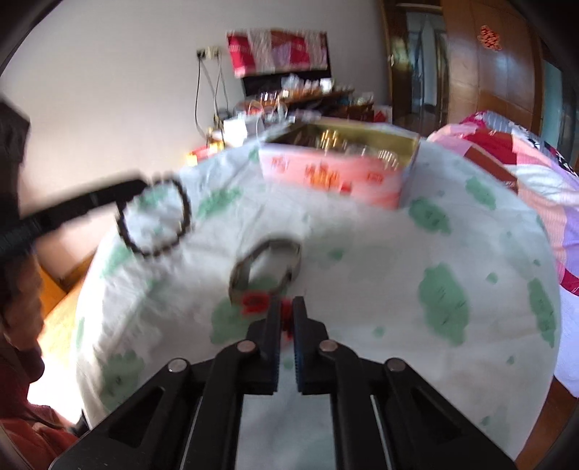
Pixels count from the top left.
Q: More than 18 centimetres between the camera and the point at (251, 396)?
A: No.
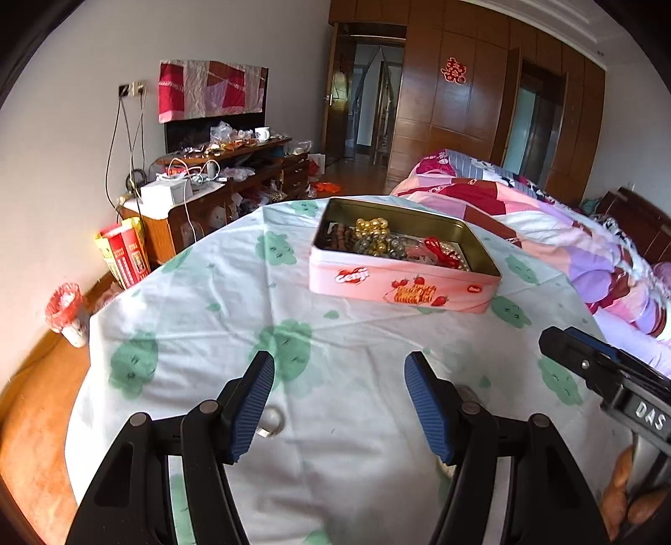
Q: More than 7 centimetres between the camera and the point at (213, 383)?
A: Yes.
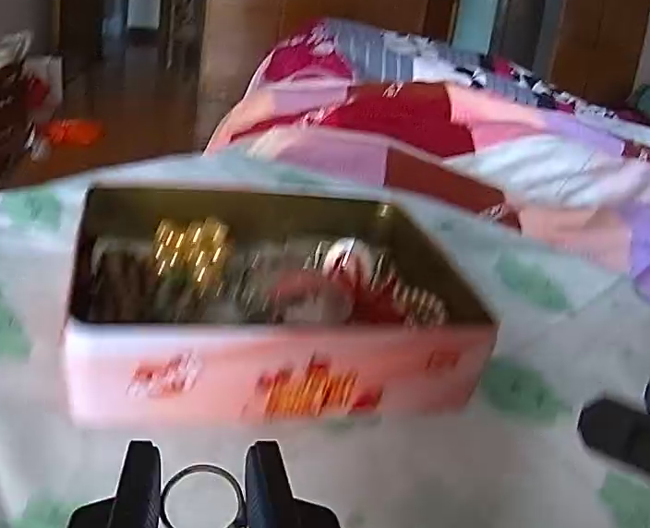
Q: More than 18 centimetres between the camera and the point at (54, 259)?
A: Yes.
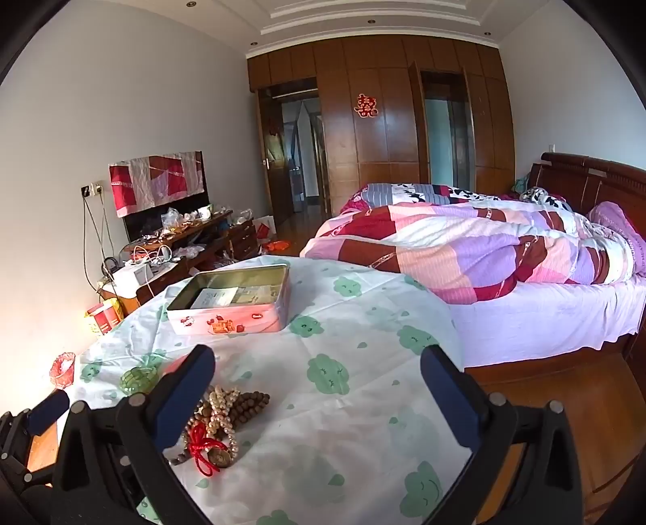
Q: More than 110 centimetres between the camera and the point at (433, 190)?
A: Yes.
